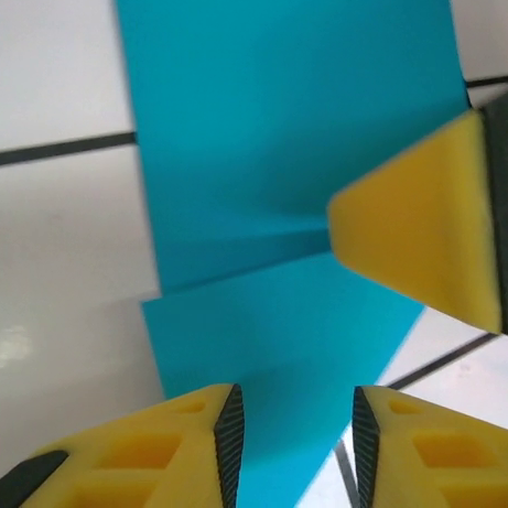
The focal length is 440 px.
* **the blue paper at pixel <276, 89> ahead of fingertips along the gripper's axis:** 8 centimeters
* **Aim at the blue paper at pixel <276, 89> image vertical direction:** up
